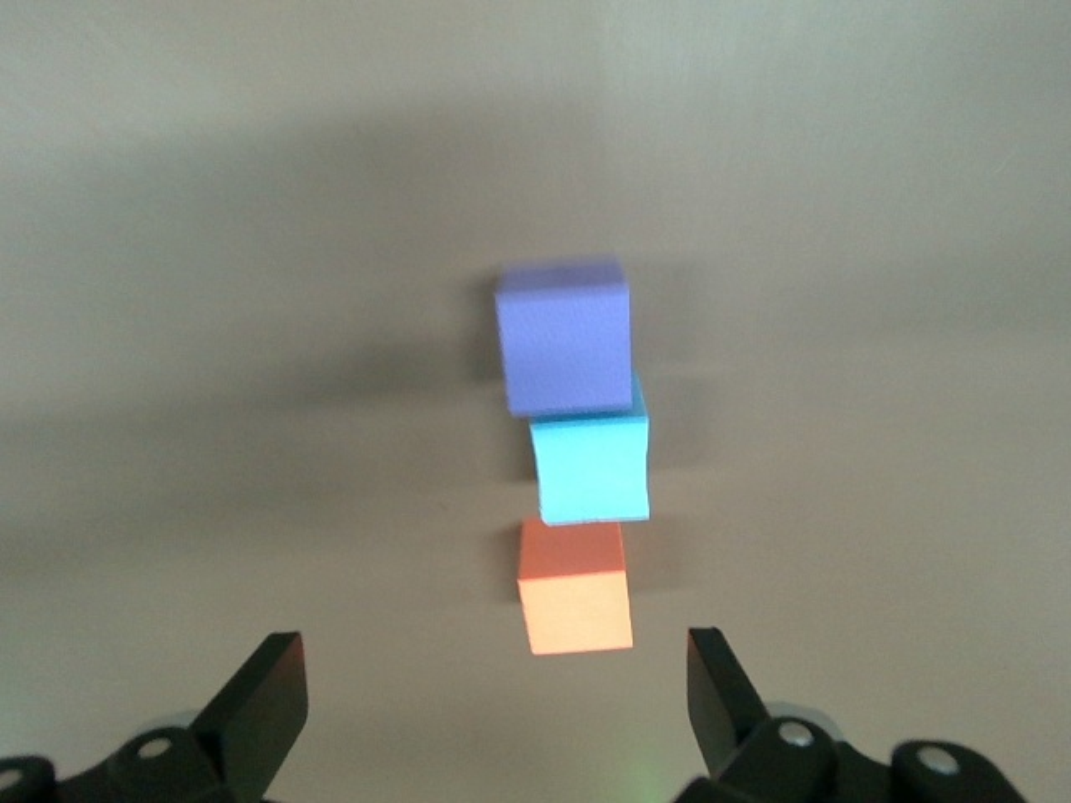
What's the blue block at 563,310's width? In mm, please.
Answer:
About 60 mm
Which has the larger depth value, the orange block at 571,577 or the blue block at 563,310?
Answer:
The orange block
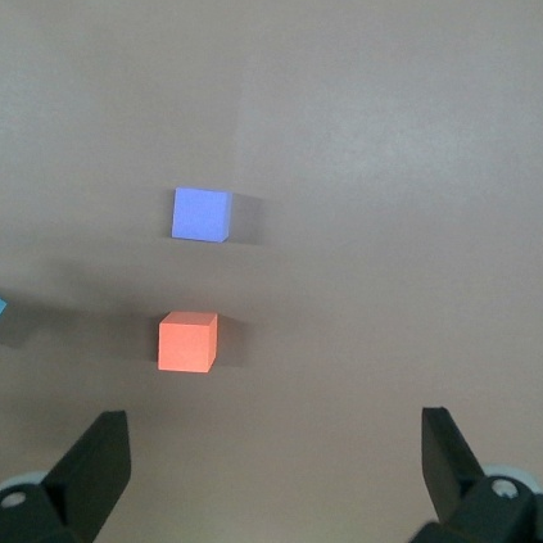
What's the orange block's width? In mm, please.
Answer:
About 71 mm
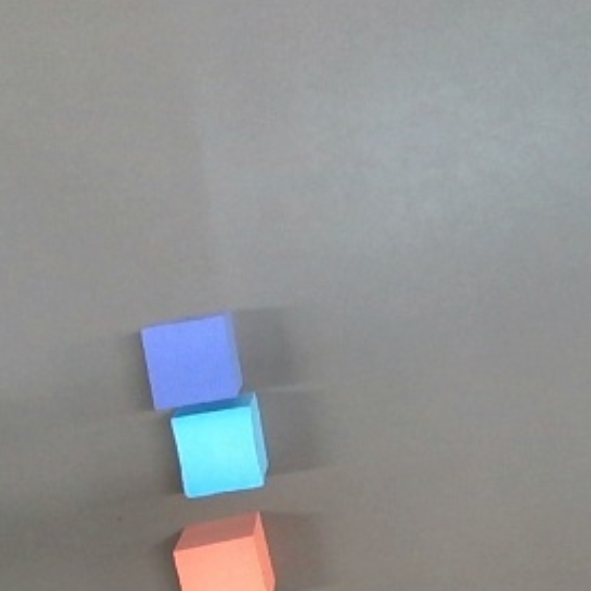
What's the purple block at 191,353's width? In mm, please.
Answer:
About 66 mm
